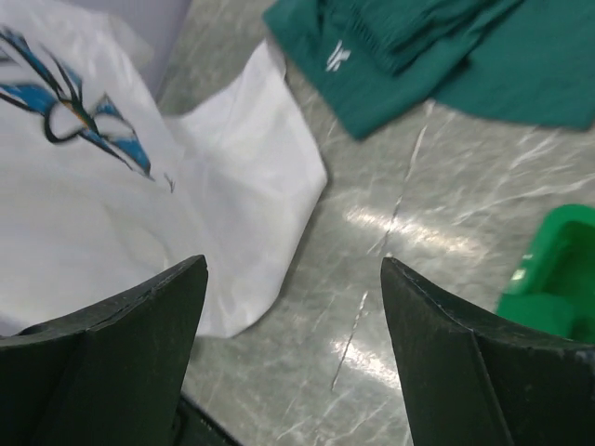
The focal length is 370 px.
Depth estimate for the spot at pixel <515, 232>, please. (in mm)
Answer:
approximately 307 millimeters
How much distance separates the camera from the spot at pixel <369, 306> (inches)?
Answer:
approximately 14.3 inches
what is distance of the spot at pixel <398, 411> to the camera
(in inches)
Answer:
approximately 12.8 inches
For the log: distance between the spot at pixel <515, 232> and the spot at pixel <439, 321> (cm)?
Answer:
approximately 26.7 centimeters
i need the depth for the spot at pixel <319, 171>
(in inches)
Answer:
approximately 16.9 inches
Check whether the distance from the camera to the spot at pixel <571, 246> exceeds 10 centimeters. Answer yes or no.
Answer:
yes
